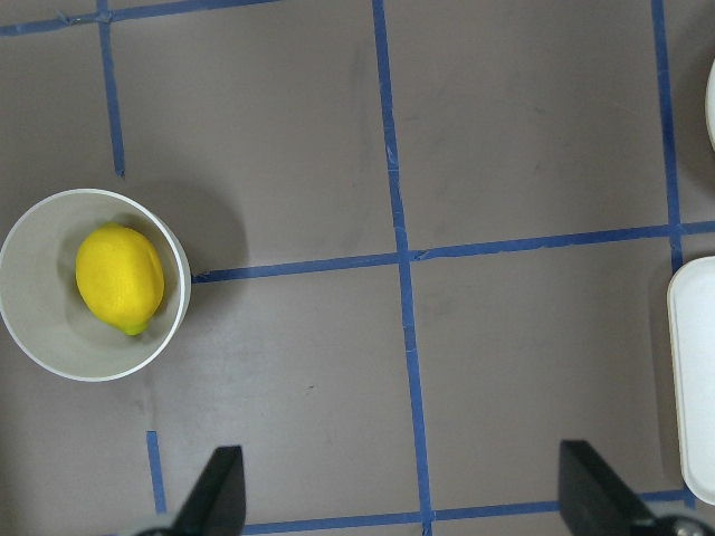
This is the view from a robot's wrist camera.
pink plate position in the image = Not in view
